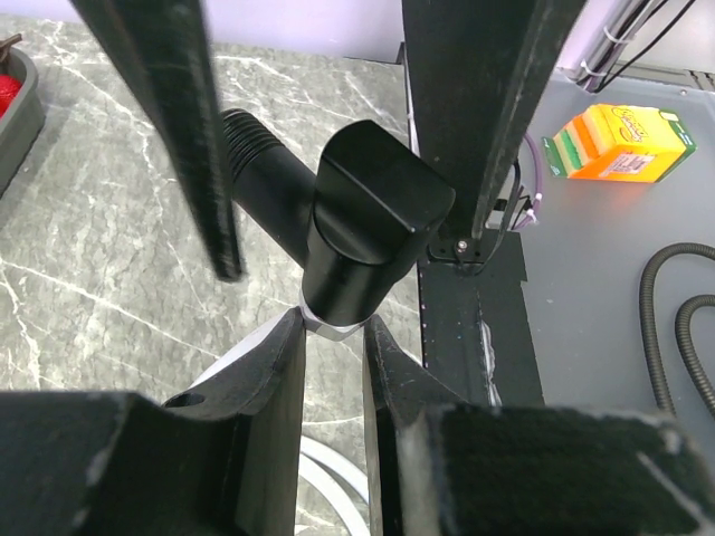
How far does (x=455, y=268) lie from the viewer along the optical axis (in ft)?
1.580

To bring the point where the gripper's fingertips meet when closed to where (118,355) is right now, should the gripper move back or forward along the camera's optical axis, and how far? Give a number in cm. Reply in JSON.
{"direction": "forward", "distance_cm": 24.1}

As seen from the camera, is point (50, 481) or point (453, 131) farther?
point (453, 131)

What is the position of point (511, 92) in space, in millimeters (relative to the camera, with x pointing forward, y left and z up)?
(75, -27, 31)

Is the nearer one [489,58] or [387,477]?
[387,477]

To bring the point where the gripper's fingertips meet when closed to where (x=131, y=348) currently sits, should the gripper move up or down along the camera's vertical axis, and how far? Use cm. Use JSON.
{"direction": "down", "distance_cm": 5.4}

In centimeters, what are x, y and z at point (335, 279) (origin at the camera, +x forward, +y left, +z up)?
(9.4, 0.4, -0.2)

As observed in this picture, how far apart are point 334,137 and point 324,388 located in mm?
47

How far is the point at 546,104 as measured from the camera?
0.647m

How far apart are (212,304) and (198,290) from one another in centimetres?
2.1

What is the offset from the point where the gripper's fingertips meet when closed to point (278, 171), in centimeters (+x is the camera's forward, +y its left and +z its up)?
(-4.1, 1.3, 4.2)

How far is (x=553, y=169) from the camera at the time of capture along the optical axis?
57.8cm

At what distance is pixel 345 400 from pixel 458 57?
68 millimetres

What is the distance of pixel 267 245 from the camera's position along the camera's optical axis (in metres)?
0.468

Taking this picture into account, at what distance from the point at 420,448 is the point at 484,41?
7.2 centimetres

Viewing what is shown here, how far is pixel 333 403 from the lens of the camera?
7.5 centimetres

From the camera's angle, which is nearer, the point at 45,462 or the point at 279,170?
the point at 45,462

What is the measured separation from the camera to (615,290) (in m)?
0.497

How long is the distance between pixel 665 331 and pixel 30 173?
71.8 cm

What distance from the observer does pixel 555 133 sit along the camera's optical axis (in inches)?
24.25

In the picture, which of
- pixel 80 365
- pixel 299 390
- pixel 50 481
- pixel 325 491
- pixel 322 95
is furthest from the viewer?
pixel 322 95

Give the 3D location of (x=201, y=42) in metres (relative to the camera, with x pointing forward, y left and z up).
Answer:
(0.054, 0.019, 0.029)

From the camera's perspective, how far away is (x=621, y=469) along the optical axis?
32 millimetres

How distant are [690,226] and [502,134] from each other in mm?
636

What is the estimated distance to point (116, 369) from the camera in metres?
0.385

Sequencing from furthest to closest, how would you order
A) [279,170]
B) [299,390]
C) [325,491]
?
[279,170] → [299,390] → [325,491]

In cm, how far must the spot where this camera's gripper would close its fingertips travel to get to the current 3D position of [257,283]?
31.0
